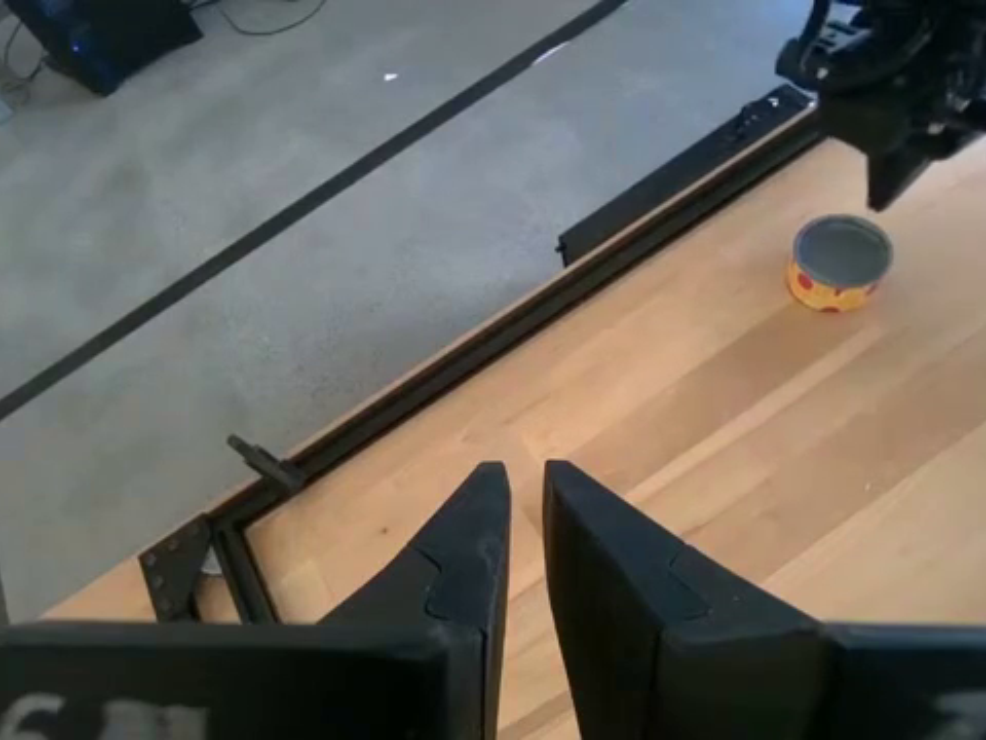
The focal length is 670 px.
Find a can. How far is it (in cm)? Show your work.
Position in the image: (843, 255)
Edges: (829, 310), (850, 216)
Apparent size = √((850 − 829)² + (310 − 216)²) = 96 px
Physical size ≈ 7.2 cm
Distance from the camera = focal length × physical size ÷ apparent size = 670 × 7.2 ÷ 96 = 50.2 cm
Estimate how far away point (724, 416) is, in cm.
47.3
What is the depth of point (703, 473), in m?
0.46
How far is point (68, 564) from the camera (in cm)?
156.3
